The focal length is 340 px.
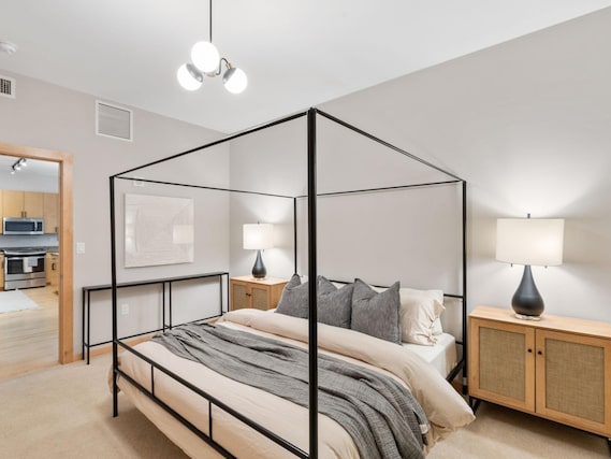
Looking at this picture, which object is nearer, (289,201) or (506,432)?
(506,432)

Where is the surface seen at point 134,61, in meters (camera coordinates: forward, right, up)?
(2.84, -1.43, 1.40)

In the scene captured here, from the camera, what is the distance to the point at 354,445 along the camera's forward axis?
1395mm

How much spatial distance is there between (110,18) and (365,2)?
5.56 ft

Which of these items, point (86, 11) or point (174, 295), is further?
point (174, 295)

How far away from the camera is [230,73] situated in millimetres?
2203

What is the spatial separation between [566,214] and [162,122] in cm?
419

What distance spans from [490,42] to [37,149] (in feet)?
13.3

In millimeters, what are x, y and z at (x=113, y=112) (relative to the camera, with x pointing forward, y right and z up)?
(3726, -2112, 1287)

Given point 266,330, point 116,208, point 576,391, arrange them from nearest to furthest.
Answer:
point 576,391 → point 266,330 → point 116,208

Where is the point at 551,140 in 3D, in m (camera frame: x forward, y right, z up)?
(2.42, 1.77, 0.64)

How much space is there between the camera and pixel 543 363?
7.03ft

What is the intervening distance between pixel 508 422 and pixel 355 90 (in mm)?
3106

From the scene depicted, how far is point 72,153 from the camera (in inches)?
135

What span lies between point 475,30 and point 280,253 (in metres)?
2.91

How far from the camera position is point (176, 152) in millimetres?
4314

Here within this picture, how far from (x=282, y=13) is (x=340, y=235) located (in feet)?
6.91

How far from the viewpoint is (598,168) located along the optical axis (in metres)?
2.25

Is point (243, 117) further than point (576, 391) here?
Yes

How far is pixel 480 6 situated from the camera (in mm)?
2173

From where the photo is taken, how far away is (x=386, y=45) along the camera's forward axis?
261 centimetres

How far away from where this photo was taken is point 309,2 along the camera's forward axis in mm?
2132

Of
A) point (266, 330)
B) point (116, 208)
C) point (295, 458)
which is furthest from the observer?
point (116, 208)
